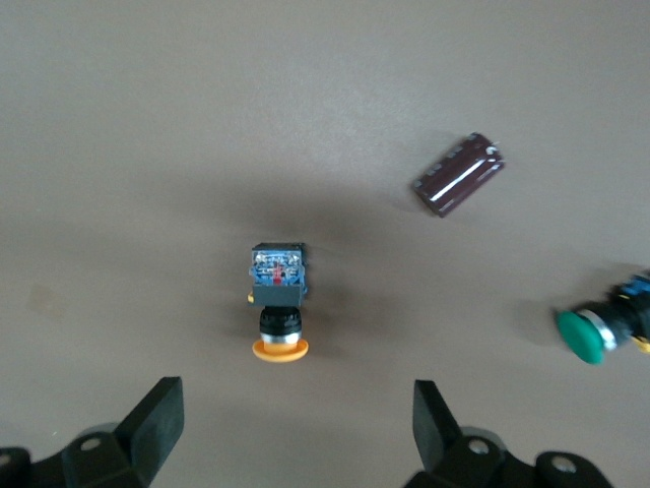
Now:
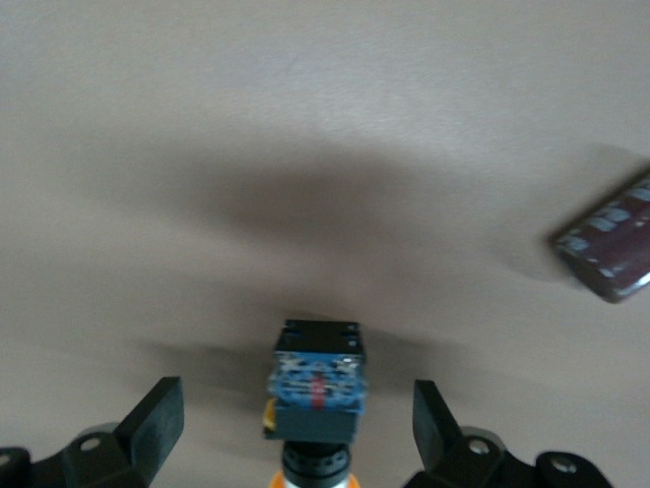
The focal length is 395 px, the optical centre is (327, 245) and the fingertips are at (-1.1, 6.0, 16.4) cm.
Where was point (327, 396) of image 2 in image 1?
[282, 277]
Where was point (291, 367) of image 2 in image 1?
[261, 260]
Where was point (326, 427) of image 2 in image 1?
[283, 295]
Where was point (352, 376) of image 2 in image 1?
[296, 264]
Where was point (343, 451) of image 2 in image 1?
[295, 315]
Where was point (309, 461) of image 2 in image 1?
[273, 318]
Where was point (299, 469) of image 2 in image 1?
[268, 323]
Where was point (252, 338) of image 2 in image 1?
[241, 254]
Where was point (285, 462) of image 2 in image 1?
[261, 323]
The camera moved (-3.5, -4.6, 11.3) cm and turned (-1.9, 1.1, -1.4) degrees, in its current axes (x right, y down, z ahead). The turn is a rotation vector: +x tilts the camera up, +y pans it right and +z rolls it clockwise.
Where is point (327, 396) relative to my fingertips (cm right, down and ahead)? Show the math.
Same point in image 1: (282, 277)
Lens distortion: small
Corrected for the turn = (282, 277) rotated by (1.9, -1.1, 1.4) degrees = (274, 263)
Parallax in y = 263 - 396 = -133 px
Pixels from centre = 263 - 245 = 18 px
Depth = (focal length * move down - pixels from centre * move ahead) / parallax = (395 * (-4.6) - 18 * 11.3) / (-133) = (-1817 - 203.4) / (-133) = -2020.4 / (-133) = 15.2 cm
Right of the camera = (x - centre x) * depth / focal length = (327 - 327) * 15.2 / 395 = 0.0 cm
Down from the camera = (y - centre y) * depth / focal length = (396 - 245) * 15.2 / 395 = 5.8 cm
From the fingertips = (right, down, depth) - fingertips = (0.0, 5.8, 15.2) - (-1.1, 6.0, 16.4) = (1.1, -0.2, -1.2) cm
Between the fingers? yes
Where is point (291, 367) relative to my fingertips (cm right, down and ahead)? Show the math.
Same point in image 1: (261, 260)
Lens distortion: small
Corrected for the turn = (261, 260) rotated by (1.9, -1.1, 1.4) degrees = (253, 245)
Parallax in y = 245 - 367 = -122 px
Pixels from centre = 245 - 245 = 0 px
Depth = (focal length * move down - pixels from centre * move ahead) / parallax = (395 * (-4.6) - 0 * 11.3) / (-122) = (-1817 - 0) / (-122) = -1817 / (-122) = 14.9 cm
Right of the camera = (x - centre x) * depth / focal length = (291 - 327) * 14.9 / 395 = -1.4 cm
Down from the camera = (y - centre y) * depth / focal length = (367 - 245) * 14.9 / 395 = 4.6 cm
From the fingertips = (right, down, depth) - fingertips = (-1.4, 4.6, 14.9) - (-1.1, 6.0, 16.4) = (-0.3, -1.4, -1.5) cm
Between the fingers? maybe
